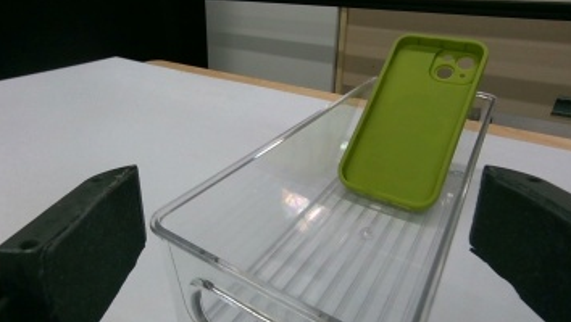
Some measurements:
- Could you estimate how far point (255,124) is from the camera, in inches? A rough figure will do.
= 16
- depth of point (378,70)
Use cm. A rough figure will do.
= 150
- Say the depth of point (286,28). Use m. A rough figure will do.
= 1.60
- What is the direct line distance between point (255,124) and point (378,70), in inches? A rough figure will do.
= 48
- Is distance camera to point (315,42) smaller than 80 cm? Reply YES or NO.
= NO.
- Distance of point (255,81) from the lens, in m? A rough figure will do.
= 0.64
